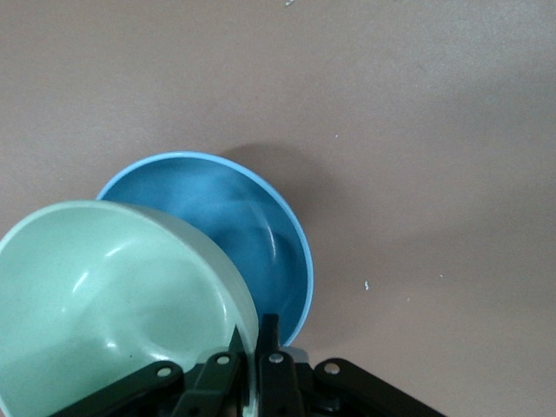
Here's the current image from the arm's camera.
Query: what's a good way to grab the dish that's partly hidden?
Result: move the green bowl out of the way first, then pinch the blue one by its rim.
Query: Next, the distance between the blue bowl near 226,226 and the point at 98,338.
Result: 9.6 cm
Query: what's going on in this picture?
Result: a pale green bowl by a black gripper partly covers a blue bowl on a plain brownish-grey surface.
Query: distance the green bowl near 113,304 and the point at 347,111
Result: 17.3 cm
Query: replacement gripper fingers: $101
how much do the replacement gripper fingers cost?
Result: they cost $101.
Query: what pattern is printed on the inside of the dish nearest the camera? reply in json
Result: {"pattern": null, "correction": "there's no printed pattern, the inside is plain pale green with a few shiny reflections"}
